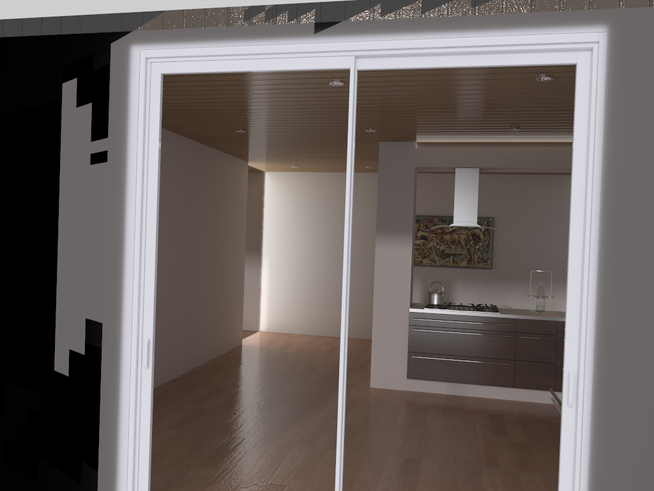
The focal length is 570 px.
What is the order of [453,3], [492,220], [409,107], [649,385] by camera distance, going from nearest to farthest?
[649,385] < [453,3] < [409,107] < [492,220]

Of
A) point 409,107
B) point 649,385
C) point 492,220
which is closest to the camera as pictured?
point 649,385

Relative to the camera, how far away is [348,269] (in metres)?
2.84

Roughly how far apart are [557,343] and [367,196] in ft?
13.9

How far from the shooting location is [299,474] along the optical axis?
391 cm

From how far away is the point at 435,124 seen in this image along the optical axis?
5166 mm

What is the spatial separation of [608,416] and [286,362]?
5.18 m

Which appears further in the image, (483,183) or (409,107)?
(483,183)

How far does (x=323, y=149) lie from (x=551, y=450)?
4124 millimetres

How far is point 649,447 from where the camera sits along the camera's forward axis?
8.21 feet

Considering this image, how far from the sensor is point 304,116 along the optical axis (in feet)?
16.4

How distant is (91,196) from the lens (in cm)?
308

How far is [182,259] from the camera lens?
6423mm

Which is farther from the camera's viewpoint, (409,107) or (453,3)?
(409,107)

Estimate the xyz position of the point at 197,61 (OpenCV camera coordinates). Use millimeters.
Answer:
(-679, -965, 2976)

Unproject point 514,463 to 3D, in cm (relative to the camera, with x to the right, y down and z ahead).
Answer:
(140, 163, 422)

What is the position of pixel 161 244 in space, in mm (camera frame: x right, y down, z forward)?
(-1732, -10, 5941)

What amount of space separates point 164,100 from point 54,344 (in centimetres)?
226

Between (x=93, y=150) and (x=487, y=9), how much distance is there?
7.03 feet

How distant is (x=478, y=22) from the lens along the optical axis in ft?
8.67

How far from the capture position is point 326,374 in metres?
6.77

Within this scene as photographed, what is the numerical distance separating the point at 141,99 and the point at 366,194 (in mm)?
6393

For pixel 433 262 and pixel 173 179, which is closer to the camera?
pixel 173 179
